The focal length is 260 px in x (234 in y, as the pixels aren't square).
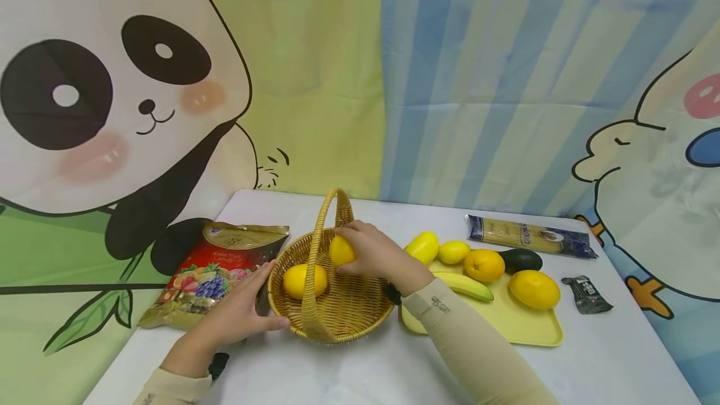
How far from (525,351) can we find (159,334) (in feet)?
2.22

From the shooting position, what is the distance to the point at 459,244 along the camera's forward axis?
1.967 ft

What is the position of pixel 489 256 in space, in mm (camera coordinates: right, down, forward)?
(271, 126, 562)

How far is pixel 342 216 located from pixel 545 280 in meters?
0.42

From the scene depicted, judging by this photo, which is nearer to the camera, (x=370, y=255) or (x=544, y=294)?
(x=370, y=255)

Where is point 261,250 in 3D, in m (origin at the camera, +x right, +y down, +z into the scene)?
(-0.232, 0.121, 0.603)

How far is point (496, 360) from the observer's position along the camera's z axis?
33.2cm

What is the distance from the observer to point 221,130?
0.62 meters

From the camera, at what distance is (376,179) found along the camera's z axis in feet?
2.31

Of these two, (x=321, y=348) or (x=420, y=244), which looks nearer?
(x=321, y=348)

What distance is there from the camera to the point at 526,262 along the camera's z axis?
56.3 cm

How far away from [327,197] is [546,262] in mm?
567

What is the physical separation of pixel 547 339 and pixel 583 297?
0.500 ft

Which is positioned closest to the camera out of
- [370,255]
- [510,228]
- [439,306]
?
[439,306]

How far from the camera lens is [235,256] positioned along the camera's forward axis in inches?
22.55

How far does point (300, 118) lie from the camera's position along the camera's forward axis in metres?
0.59

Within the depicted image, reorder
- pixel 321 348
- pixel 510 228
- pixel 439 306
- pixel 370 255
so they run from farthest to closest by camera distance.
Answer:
pixel 510 228 > pixel 321 348 > pixel 370 255 > pixel 439 306

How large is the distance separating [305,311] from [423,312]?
0.17 meters

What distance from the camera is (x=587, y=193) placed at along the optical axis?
2.300 feet

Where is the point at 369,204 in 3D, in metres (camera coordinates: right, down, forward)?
(0.021, 0.004, 0.791)

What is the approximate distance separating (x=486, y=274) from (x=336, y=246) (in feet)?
1.02

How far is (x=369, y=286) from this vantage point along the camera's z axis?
0.56 m
